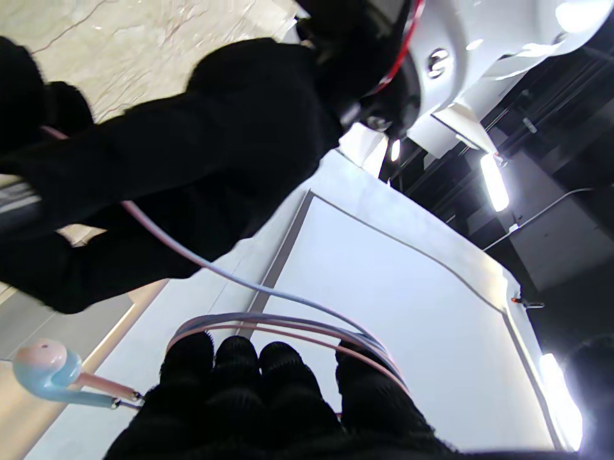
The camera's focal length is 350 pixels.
From this vantage point, how far off is the spot at [465, 397]? 33.3 inches
distance from camera to the spot at [508, 114]? 184.2 inches
checking depth order, the spot at [529, 105] or the spot at [39, 409] nearer the camera? the spot at [39, 409]
